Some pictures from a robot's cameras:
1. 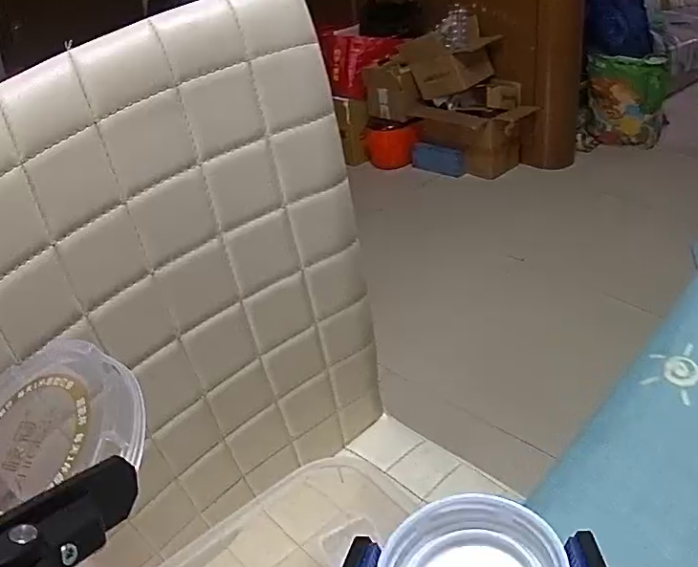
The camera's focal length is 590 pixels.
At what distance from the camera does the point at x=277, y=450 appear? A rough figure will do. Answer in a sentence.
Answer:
Relative to the camera, the point at x=277, y=450 sits at a depth of 0.6 m.
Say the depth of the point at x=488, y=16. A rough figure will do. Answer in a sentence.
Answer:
Relative to the camera, the point at x=488, y=16 sits at a depth of 2.1 m.
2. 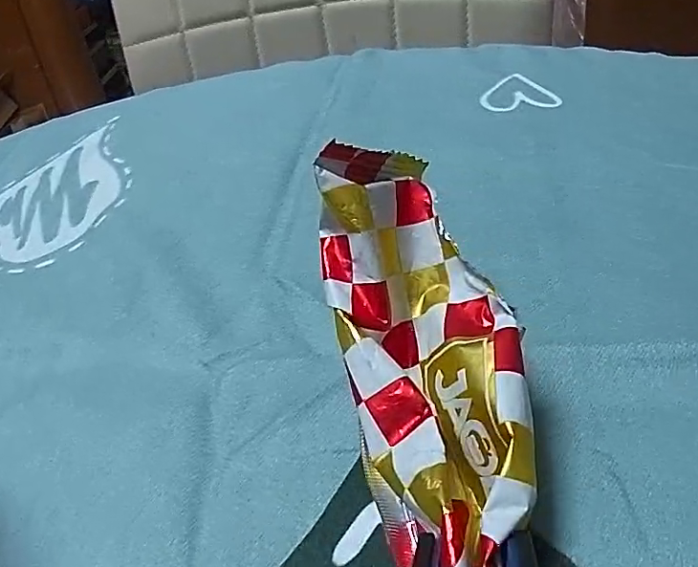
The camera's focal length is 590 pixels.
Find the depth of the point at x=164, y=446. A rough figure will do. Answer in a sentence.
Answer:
Measured from the camera, the point at x=164, y=446 is 0.2 m away.
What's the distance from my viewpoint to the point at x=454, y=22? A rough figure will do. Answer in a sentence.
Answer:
The camera sees the point at x=454, y=22 at a depth of 0.5 m.
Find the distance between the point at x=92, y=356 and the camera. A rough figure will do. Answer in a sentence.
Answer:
The point at x=92, y=356 has a depth from the camera of 0.2 m.
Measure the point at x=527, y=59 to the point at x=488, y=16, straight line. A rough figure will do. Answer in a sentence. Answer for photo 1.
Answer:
From the point at x=527, y=59 to the point at x=488, y=16 it is 0.2 m.
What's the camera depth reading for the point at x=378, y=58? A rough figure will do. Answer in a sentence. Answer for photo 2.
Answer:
The distance from the camera to the point at x=378, y=58 comes out to 0.4 m.
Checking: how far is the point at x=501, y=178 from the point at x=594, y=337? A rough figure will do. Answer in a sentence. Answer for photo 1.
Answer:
Between the point at x=501, y=178 and the point at x=594, y=337, the distance is 1.0 m.
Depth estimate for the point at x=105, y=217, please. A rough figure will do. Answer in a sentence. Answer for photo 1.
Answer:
The distance from the camera to the point at x=105, y=217 comes out to 0.4 m.
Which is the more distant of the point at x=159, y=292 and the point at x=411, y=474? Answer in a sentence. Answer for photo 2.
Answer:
Of the point at x=159, y=292 and the point at x=411, y=474, the one farther from the camera is the point at x=159, y=292.
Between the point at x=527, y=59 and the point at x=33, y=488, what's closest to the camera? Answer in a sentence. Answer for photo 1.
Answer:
Of the point at x=527, y=59 and the point at x=33, y=488, the lower depth value goes to the point at x=33, y=488.
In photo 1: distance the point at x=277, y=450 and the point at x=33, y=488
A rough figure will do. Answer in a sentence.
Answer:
The point at x=277, y=450 and the point at x=33, y=488 are 0.5 m apart.
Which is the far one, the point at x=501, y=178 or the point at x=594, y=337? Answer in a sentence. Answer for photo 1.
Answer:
Of the point at x=501, y=178 and the point at x=594, y=337, the camera is farther from the point at x=501, y=178.
